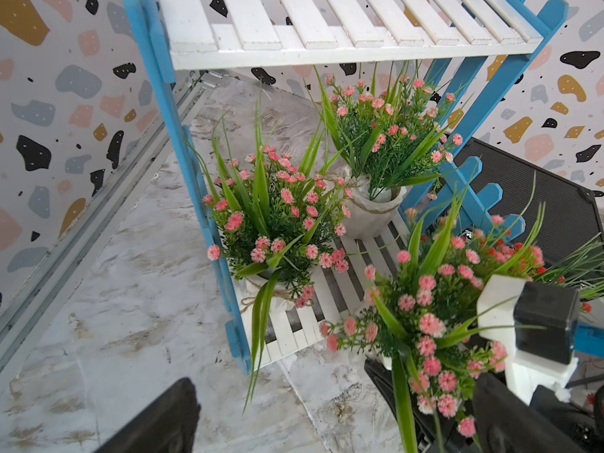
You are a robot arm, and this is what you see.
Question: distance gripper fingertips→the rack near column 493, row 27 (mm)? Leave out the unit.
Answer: 247

